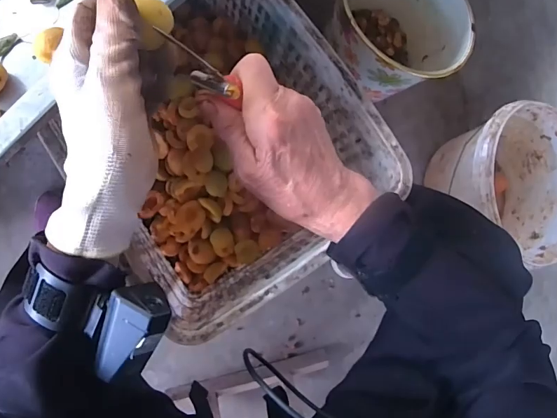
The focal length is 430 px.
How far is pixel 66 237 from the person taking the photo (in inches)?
8.91

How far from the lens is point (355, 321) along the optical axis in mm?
800

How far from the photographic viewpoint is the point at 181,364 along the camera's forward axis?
74.3 cm

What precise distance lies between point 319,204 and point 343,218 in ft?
0.066

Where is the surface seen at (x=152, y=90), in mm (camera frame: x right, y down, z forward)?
(-74, -72, 245)

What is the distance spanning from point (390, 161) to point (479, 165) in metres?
0.171

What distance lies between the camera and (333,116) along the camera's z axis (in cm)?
59.3

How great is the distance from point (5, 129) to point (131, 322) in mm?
189

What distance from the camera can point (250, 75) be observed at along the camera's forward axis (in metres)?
0.269

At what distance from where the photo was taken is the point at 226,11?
2.161 ft

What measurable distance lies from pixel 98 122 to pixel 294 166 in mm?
129

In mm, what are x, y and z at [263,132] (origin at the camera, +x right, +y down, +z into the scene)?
(-9, -48, 269)

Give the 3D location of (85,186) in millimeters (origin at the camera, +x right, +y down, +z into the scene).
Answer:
(-105, -12, 219)

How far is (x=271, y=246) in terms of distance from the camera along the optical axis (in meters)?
0.702

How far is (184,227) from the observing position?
2.134 feet

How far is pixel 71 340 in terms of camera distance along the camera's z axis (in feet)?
0.813

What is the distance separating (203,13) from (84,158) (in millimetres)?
576
